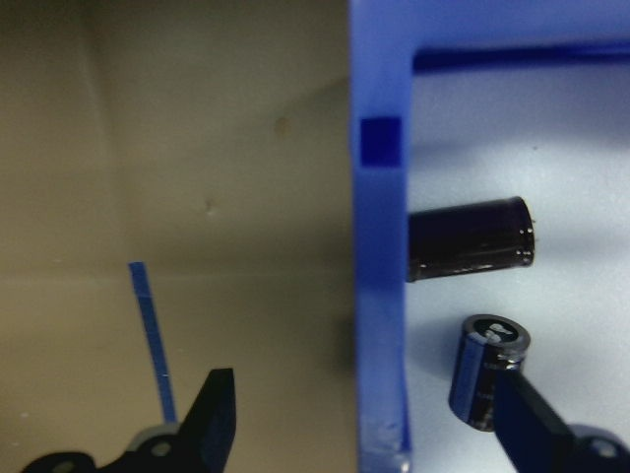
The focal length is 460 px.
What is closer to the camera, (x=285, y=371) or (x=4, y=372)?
(x=285, y=371)

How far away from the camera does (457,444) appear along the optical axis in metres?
0.257

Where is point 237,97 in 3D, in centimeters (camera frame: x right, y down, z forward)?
(-4.0, -6.8, 22.2)

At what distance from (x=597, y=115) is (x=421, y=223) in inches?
3.40

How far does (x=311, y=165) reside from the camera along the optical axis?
0.230 m

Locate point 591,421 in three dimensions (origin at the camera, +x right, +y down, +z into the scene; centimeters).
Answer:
(14.5, 9.8, 24.2)

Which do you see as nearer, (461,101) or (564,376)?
(461,101)

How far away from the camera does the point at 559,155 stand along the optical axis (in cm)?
19.8

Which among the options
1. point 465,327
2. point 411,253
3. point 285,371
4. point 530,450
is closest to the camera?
point 530,450

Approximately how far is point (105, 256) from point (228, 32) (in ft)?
0.466

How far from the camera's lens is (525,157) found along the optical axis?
20.0 cm

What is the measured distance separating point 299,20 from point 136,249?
15.1 cm

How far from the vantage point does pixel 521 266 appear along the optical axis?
187mm

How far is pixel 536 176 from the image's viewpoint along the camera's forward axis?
20.2cm

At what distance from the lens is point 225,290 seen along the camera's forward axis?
260mm

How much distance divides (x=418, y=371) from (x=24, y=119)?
246 millimetres

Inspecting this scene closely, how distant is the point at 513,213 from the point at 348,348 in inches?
4.95

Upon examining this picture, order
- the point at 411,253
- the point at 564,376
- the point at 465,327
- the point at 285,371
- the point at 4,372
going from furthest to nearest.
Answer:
the point at 4,372, the point at 285,371, the point at 564,376, the point at 465,327, the point at 411,253

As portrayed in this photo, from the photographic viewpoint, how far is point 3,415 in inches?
12.35

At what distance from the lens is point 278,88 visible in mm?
219

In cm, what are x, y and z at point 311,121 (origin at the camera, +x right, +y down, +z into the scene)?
(-0.4, -5.6, 22.3)

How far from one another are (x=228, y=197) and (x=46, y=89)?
4.18 inches
